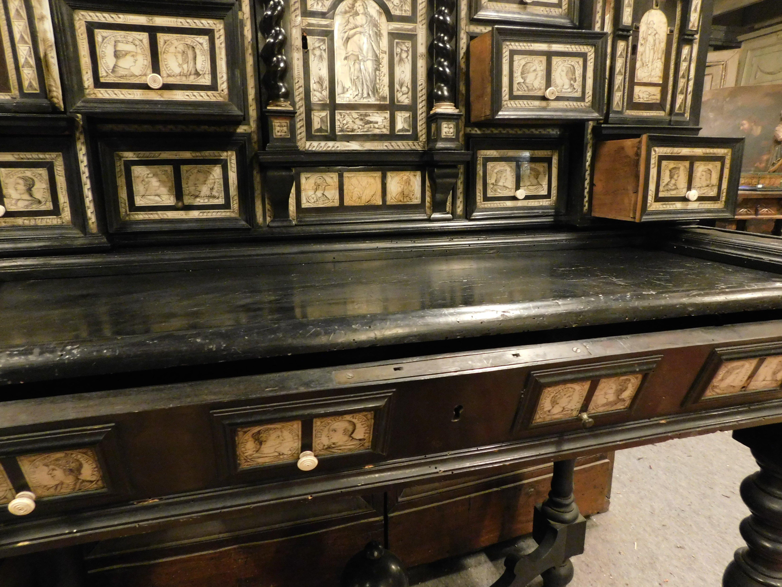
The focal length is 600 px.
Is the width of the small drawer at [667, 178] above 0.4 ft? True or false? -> True
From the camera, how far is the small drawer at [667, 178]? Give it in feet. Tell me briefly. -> The small drawer at [667, 178] sits about 4.1 ft away.
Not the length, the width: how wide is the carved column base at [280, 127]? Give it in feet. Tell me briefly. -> The carved column base at [280, 127]: about 0.2 ft.
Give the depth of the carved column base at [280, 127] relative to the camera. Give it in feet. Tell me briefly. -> About 3.9 ft from the camera.
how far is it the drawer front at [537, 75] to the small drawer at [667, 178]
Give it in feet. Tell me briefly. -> The distance is about 1.1 ft.
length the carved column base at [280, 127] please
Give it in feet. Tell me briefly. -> 0.3 ft end to end.
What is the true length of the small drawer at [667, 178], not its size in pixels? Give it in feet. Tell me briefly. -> Maybe 1.0 ft.
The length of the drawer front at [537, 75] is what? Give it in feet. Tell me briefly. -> I make the drawer front at [537, 75] about 0.9 ft.
